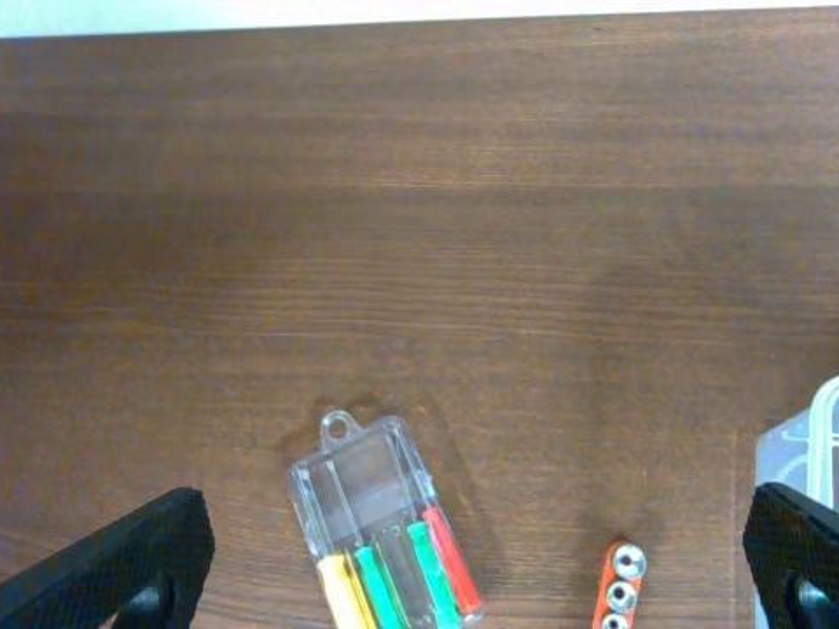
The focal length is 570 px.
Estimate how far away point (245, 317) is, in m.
0.363
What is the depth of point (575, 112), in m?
0.392
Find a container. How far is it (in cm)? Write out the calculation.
Pixel: (394, 570)
Edges: (311, 555), (437, 503)
Apparent size = √((437 − 311)² + (555 − 503)²) = 136 px
Actual size ≈ 7.3 cm
Distance from the camera = focal length × actual size / apparent size = 570 × 7.3 / 136 = 30.6 cm
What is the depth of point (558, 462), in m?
0.315
